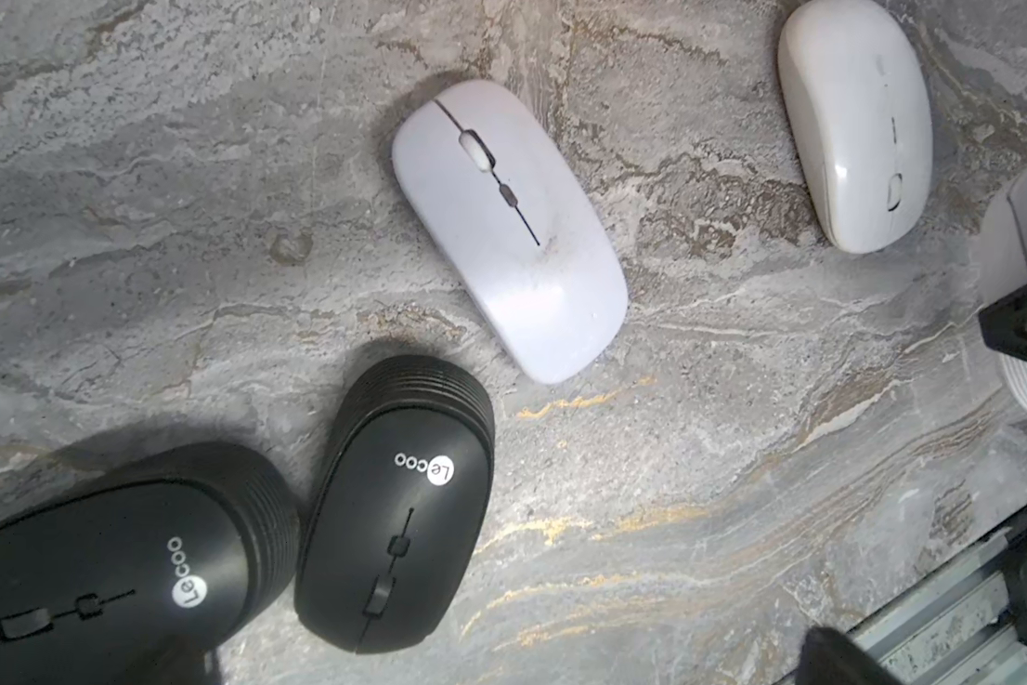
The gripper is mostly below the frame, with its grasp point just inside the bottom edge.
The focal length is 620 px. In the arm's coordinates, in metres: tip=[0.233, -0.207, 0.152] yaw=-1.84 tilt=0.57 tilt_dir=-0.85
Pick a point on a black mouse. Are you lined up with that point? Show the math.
Black mouse: pixel (398, 512)
Spot straight below the gripper: (392, 488)
Gap right in the picture ~ 0.002 m
Gap up in the picture ~ -0.008 m
Picture right, in the arm's axes = (cos(yaw), sin(yaw)) = (cos(-1.84), sin(-1.84)) = (-0.266, -0.964)
Picture up, in the arm's axes = (-sin(yaw), cos(yaw)) = (0.964, -0.266)
Move = gap right * picture right + gap up * picture up = 0.002 * (-0.266, -0.964) + (-0.008) * (0.964, -0.266) = (-0.008, 0.000) m
Target = tip + move = (0.233, -0.207) + (-0.008, 0.000) = (0.225, -0.207) m
Distance to move = sqrt((-0.008)**2 + 0.000**2) = 0.008 m
Lined up (within 0.02 m)? 0.008 < 0.02, so yes
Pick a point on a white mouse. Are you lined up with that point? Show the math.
White mouse: pixel (491, 187)
Spot straight below the gripper: (392, 488)
Gap right in the picture ~ 0.036 m
Gap up in the picture ~ 0.094 m
Picture right, in the arm's axes = (cos(yaw), sin(yaw)) = (cos(-1.84), sin(-1.84)) = (-0.266, -0.964)
Picture up, in the arm's axes = (-sin(yaw), cos(yaw)) = (0.964, -0.266)
Move = gap right * picture right + gap up * picture up = 0.036 * (-0.266, -0.964) + 0.094 * (0.964, -0.266) = (0.081, -0.060) m
Target = tip + move = (0.233, -0.207) + (0.081, -0.060) = (0.314, -0.267) m
Distance to move = sqrt(0.081**2 + (-0.060)**2) = 0.101 m
Lined up (within 0.02 m)? 0.101 >= 0.02, so no
